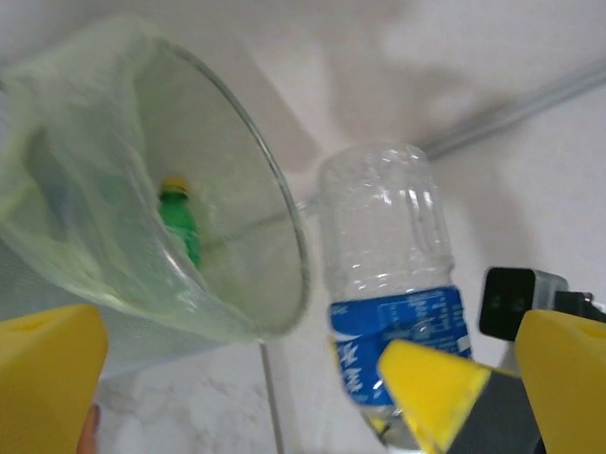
The Euclidean distance from the gripper fingertips to the green bottle located at column 179, row 222 is fourteen inches.
